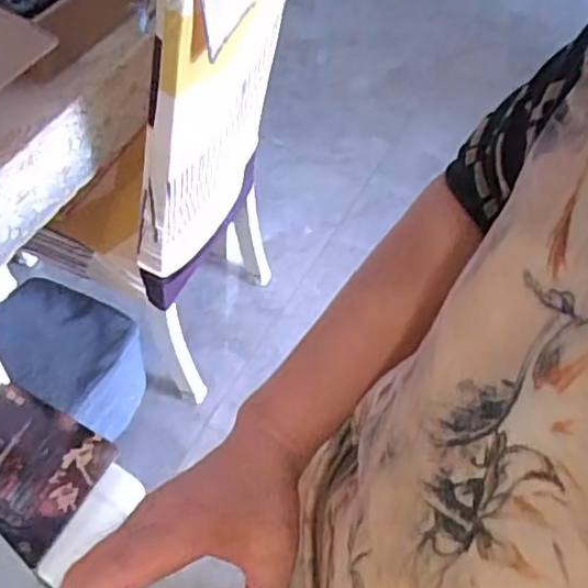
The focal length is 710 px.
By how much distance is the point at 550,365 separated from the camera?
0.670ft

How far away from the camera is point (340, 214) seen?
1.775 metres

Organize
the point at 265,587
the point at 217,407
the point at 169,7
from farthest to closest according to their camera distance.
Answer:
the point at 217,407 → the point at 169,7 → the point at 265,587

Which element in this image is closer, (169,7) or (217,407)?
(169,7)

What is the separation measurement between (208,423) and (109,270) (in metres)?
0.450

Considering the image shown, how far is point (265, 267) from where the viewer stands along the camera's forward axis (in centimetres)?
161.7

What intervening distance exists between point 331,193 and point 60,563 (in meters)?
1.195

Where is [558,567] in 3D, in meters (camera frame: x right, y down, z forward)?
(0.071, 0.074, 0.191)

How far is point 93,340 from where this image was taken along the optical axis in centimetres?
120.5

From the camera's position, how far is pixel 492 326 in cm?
22.9

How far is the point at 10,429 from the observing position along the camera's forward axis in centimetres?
95.0

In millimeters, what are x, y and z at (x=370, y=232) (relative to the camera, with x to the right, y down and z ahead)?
(183, -146, 1705)

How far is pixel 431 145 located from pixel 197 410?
1.029 m

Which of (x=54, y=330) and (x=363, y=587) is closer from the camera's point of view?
(x=363, y=587)

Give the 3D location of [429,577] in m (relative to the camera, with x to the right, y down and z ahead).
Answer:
(0.043, 0.090, 0.222)

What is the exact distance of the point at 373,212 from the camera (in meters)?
1.778

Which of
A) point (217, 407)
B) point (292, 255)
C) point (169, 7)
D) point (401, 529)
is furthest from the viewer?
point (292, 255)

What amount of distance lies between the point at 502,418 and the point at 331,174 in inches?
69.58

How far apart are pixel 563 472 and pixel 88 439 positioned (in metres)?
0.865

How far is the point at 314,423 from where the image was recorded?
1.264 ft

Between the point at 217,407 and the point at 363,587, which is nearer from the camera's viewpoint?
the point at 363,587

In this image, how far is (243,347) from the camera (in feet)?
5.186

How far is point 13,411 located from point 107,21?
53.7 centimetres
